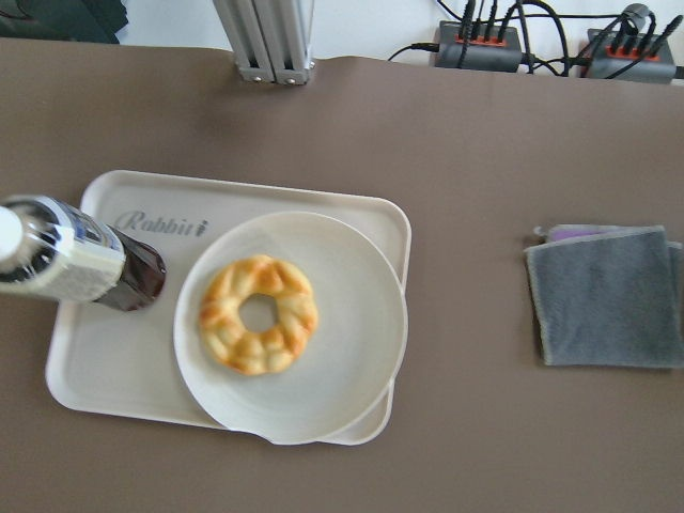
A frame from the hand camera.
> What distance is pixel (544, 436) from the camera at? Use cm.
about 43.5 cm
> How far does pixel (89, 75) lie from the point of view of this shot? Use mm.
about 497 mm
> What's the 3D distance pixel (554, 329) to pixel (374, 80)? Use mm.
about 291 mm
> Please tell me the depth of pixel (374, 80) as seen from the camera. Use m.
about 0.487 m
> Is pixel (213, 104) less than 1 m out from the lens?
yes
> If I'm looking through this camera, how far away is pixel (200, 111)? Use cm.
about 48.7 cm
